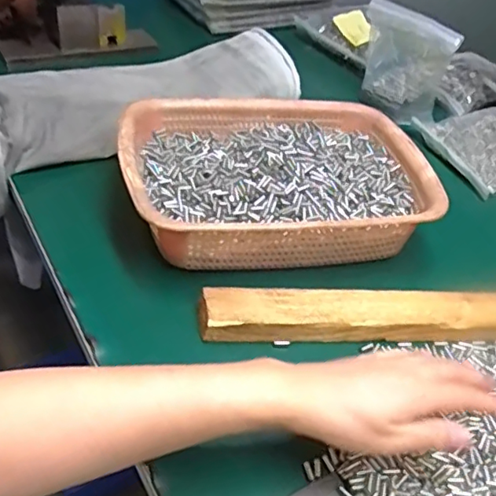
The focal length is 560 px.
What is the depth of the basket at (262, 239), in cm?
55.2
